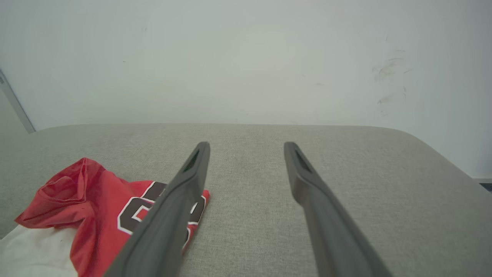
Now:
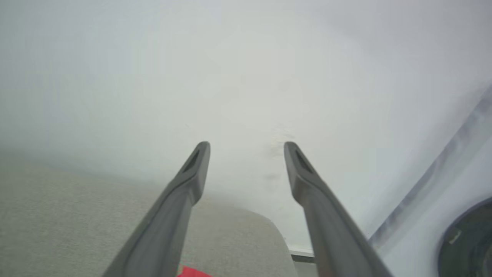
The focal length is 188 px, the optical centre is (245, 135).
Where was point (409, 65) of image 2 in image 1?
out of view
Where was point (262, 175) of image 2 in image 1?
[373, 98]
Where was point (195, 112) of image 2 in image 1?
[300, 55]
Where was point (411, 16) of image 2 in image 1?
out of view
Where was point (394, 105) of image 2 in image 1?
out of view
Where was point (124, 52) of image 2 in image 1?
[237, 23]
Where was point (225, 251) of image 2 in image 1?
[372, 141]
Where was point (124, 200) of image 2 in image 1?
[274, 126]
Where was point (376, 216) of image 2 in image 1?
out of view
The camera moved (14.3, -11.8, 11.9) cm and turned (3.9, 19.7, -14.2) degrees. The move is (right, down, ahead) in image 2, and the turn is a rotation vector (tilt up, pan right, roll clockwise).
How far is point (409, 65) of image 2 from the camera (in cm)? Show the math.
In image 1: out of view, so can't triangulate
Estimated depth: about 46.0 cm
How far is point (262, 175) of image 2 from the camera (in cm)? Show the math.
In image 1: (373, 98)
Lens distortion: small
With the camera's turn undone = (373, 98) rotated by (-3.9, -19.7, 14.2) degrees = (297, 136)
Disparity in y = 136 - 175 = -39 px
Pixels from centre = 136 - 135 = 1 px
Depth = (focal length * move down - pixels from centre * move ahead) / disparity = (188 * (-11.8) - 1 * 11.9) / (-39) = (-2218.4 - 11.9) / (-39) = -2230.3 / (-39) = 57.2 cm
